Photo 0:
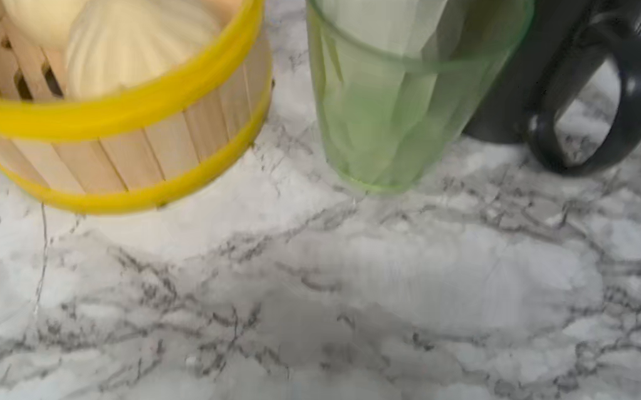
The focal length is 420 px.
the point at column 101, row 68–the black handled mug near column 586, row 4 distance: 20 cm
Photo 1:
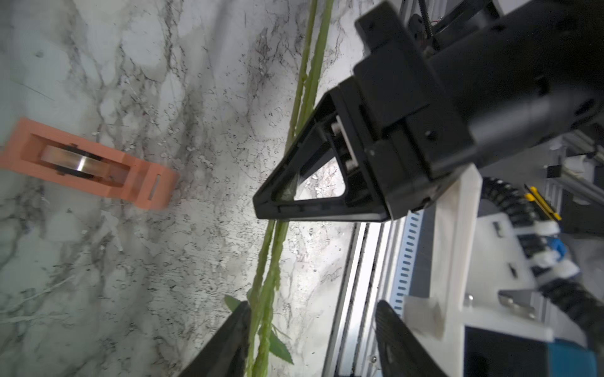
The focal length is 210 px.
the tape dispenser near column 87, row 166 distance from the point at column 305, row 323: 31 cm
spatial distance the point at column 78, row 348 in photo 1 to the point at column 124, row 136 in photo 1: 22 cm
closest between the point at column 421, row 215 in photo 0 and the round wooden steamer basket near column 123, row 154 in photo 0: the round wooden steamer basket near column 123, row 154 in photo 0
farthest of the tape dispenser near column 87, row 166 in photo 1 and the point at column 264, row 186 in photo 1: the tape dispenser near column 87, row 166 in photo 1
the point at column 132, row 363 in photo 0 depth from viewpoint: 18 cm
